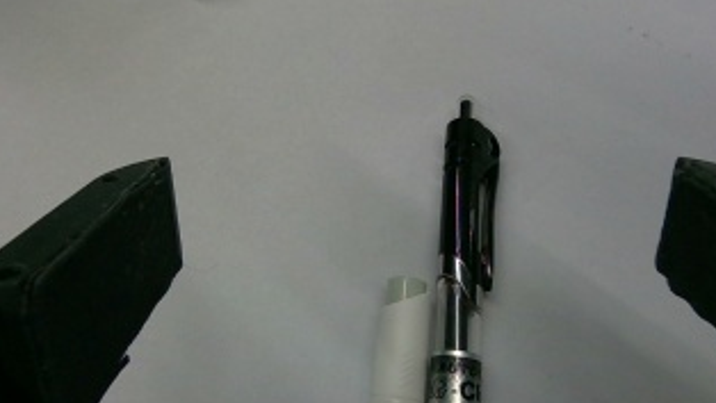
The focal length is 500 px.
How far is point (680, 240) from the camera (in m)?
0.081
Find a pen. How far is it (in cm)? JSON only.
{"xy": [470, 169], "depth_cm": 14.1}
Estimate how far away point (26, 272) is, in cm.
5.7
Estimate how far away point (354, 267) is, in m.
0.139
